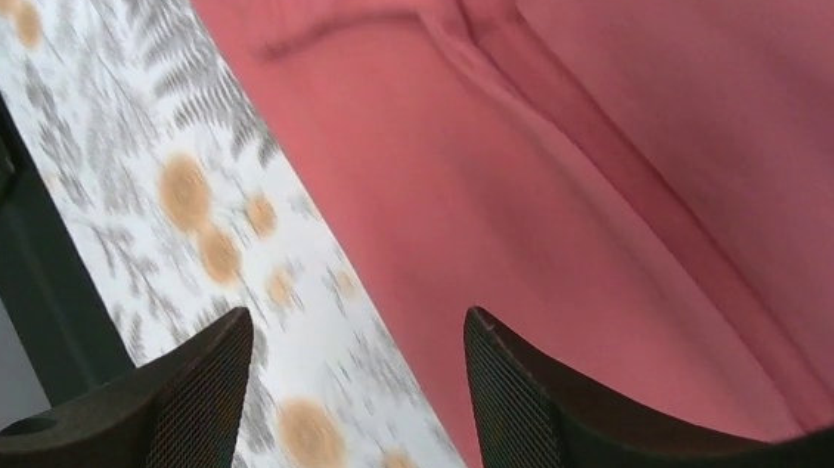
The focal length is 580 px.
* **the pink cloth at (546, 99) from gripper fingertips:** 11 cm
